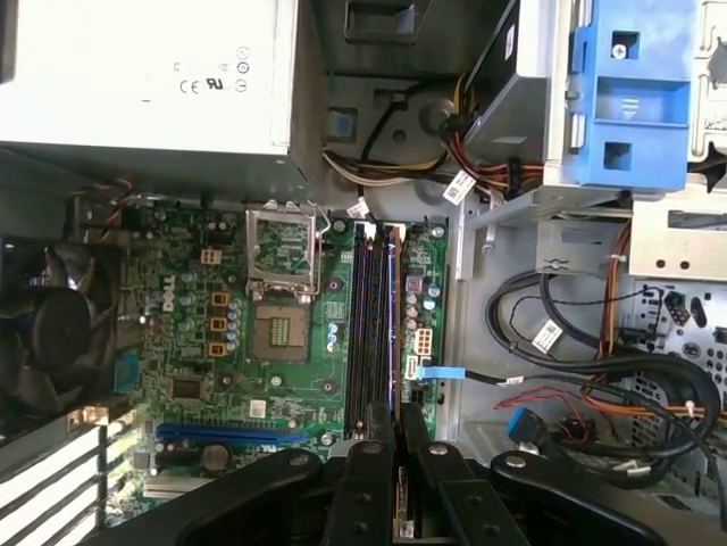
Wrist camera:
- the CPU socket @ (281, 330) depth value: 12.9 inches.
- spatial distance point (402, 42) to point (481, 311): 8.4 inches.
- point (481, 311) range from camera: 13.5 inches.
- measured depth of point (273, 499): 3.7 inches.
